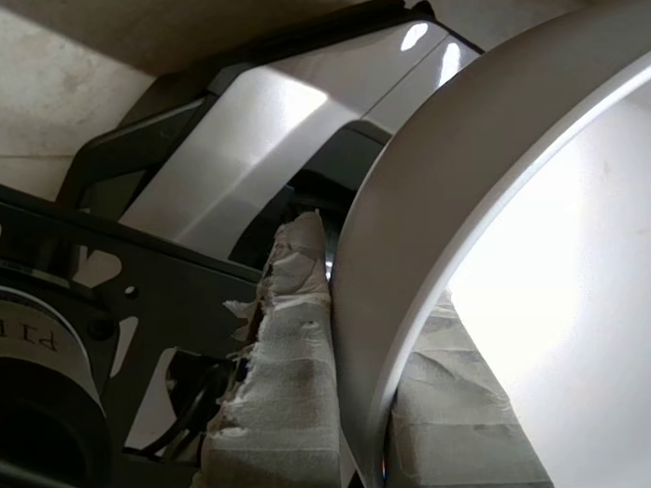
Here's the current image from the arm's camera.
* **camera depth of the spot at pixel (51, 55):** 60.6 centimeters.
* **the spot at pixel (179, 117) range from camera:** 46.5 centimeters.
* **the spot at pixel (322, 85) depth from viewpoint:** 46.8 centimeters.
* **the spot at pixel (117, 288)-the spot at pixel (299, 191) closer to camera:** The spot at pixel (117, 288).
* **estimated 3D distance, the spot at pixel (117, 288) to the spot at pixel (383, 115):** 28.9 centimeters.
